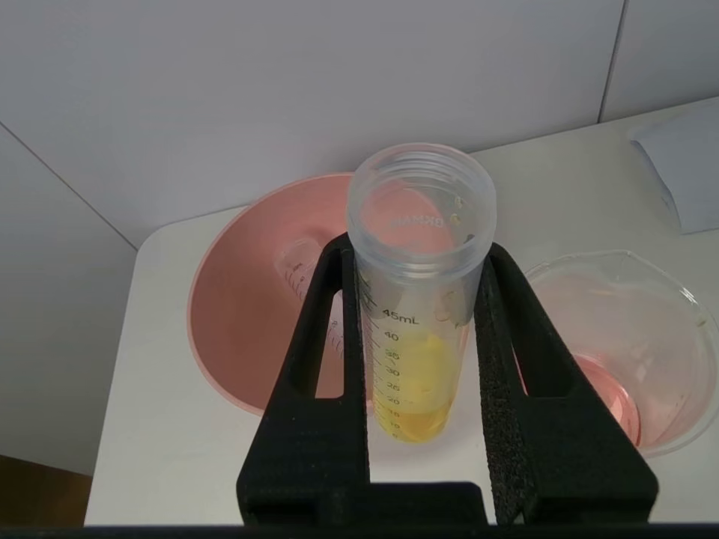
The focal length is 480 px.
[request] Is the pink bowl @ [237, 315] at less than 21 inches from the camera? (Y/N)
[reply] Y
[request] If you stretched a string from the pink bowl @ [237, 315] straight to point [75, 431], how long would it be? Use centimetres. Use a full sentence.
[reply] The Euclidean distance from the pink bowl @ [237, 315] to point [75, 431] measures 56.0 centimetres.
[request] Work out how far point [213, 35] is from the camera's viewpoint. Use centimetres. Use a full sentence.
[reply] The camera sees point [213, 35] at a depth of 28.1 centimetres.
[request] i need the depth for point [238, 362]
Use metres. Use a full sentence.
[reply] Point [238, 362] appears at a camera distance of 0.274 metres.
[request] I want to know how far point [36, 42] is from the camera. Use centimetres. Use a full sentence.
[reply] From the viewpoint of this photo, point [36, 42] is 27.1 centimetres away.
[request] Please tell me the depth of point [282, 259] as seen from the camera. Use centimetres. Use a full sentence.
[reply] The camera is separated from point [282, 259] by 30.7 centimetres.
